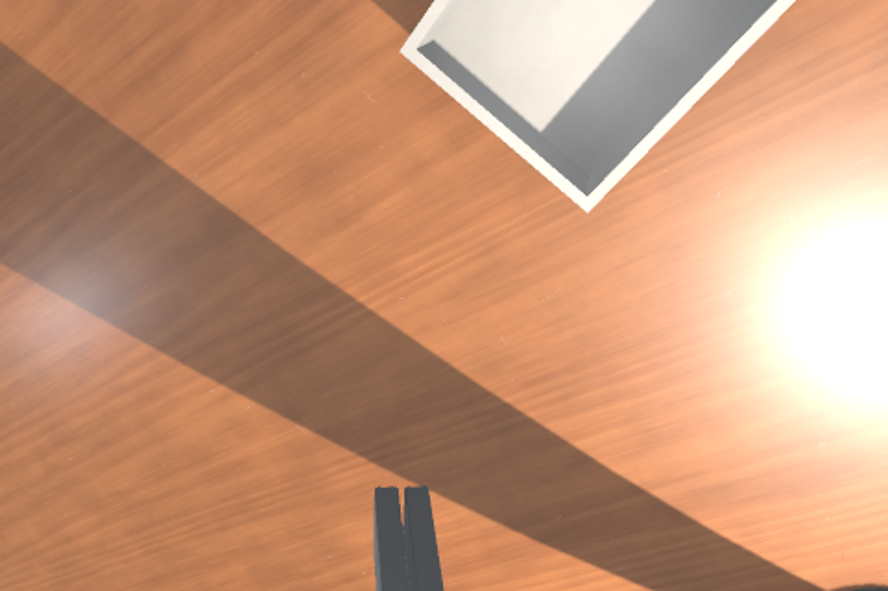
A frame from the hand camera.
Estimate the straight-line distance from the gripper tips to the tray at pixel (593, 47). Report lengths in cm.

32.3cm

Which side would I find pixel (305, 263) on relative to my fingers, left or right?

left

find the forward offset of pixel (881, 47) from the fingertips along the gripper's axis
Report lengths in cm.

26.6cm

how far forward must the claw go to be level with pixel (263, 146)
Report lengths in cm.

35.0cm

how much further does the gripper need to advance to be level with pixel (305, 263)
Report lengths in cm.

33.4cm

Determine the left-right offset of pixel (263, 146) from the fingertips. Report lengths in cm.

left by 5.2cm

